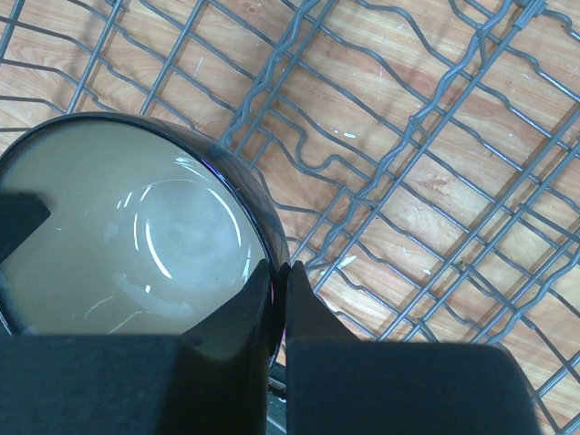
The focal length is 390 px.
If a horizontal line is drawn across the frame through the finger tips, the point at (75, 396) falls below it.
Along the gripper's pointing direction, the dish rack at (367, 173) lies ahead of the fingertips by 14.2 cm.
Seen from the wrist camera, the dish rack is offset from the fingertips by 6.0 cm to the right.
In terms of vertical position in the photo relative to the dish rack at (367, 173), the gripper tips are further down.
